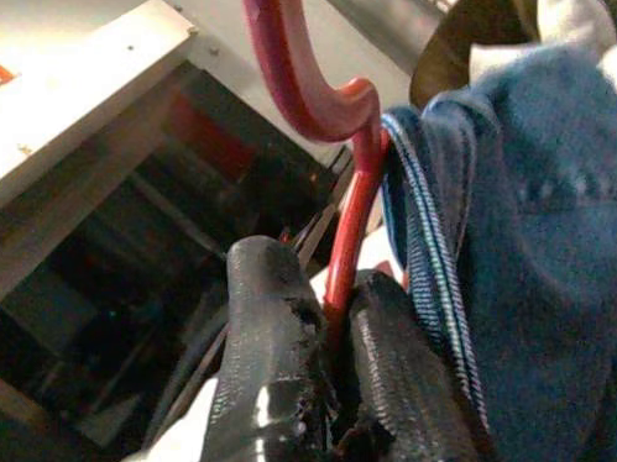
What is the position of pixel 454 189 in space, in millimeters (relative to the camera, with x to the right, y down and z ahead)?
(30, -8, 105)

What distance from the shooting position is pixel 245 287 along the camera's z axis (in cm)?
8.1

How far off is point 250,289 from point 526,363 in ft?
0.23

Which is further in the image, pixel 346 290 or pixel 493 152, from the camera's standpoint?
pixel 493 152

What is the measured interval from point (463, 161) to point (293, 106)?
59 mm

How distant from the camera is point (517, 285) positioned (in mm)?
115

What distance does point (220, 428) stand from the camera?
0.202ft

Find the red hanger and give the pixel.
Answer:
(298, 85)

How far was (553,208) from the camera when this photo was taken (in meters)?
0.13

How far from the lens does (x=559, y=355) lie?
117 millimetres

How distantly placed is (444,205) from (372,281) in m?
0.02

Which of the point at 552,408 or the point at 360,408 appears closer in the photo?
the point at 360,408

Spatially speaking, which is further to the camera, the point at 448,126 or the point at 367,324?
the point at 448,126

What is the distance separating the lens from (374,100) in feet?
0.30

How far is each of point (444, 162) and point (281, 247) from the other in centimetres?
3.7

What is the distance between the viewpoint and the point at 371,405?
6.3 cm

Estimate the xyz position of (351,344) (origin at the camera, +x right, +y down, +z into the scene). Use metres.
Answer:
(0.006, 0.017, 0.074)

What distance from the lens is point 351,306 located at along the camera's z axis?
8.2 centimetres
